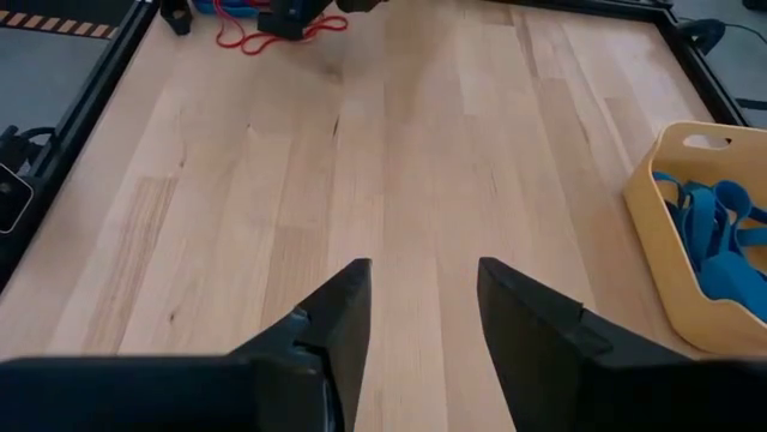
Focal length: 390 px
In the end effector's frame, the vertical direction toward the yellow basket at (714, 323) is down.
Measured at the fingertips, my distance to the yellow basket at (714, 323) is 306 mm.
